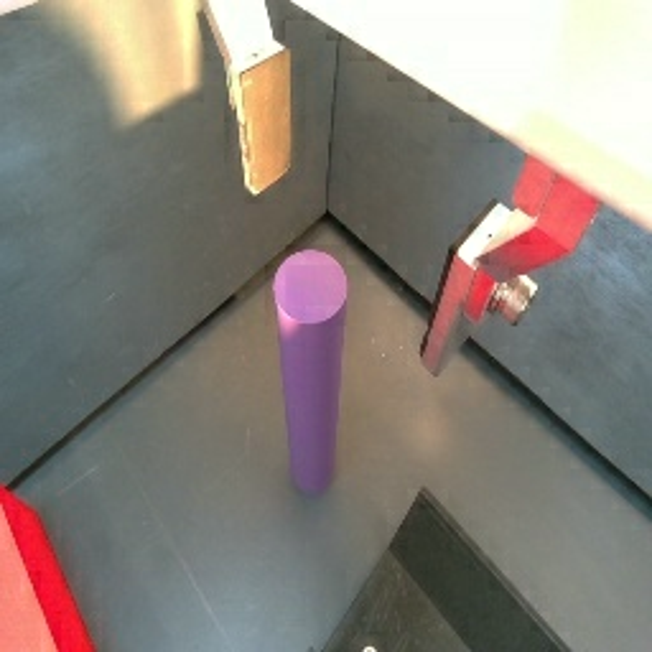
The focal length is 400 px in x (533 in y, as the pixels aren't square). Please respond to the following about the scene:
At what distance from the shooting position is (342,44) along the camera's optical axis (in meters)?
0.387

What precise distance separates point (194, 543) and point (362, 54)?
1.131 feet

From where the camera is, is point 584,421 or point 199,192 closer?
point 584,421

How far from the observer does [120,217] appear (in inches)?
12.19

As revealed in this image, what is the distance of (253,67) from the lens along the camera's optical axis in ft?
0.375

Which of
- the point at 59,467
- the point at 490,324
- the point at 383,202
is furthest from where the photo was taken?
the point at 383,202

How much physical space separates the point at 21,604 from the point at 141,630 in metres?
0.067

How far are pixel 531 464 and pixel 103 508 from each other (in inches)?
12.27

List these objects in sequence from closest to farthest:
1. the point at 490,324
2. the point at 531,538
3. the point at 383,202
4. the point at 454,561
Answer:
the point at 454,561 < the point at 531,538 < the point at 490,324 < the point at 383,202

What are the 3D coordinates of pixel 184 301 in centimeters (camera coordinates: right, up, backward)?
(-11.3, 1.7, -33.8)

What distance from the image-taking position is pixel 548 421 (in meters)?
0.312

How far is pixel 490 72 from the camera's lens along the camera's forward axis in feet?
0.229

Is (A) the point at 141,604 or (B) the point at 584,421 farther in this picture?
(B) the point at 584,421

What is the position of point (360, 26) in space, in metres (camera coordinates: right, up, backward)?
(0.009, 0.046, -0.080)

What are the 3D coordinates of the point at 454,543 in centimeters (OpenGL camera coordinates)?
(8.2, -9.7, -23.8)

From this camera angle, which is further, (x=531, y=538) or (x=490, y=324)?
(x=490, y=324)

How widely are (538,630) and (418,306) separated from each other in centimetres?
20.6

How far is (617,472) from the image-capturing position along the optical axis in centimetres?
29.3

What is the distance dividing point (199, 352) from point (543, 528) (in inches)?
11.03

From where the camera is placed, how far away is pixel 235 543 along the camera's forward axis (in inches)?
10.58

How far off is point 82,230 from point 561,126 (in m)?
0.318

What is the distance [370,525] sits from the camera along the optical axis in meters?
0.275

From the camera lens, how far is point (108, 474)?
0.290 meters
